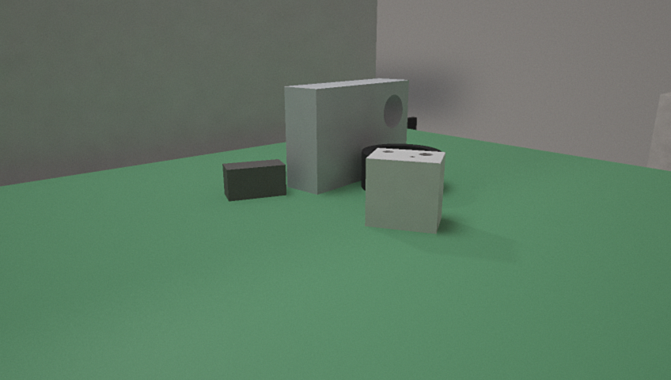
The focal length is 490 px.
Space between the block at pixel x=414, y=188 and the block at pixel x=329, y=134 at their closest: 0.093 m
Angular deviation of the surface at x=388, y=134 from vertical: 0°
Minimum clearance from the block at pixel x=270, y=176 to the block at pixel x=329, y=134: 0.011 m
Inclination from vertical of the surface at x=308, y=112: 0°
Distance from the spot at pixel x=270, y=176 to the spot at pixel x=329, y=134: 0.091 m
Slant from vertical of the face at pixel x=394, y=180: 0°
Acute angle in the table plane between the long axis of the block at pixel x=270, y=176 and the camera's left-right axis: 21°
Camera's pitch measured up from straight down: 73°
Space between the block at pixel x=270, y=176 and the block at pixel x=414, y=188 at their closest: 0.124 m
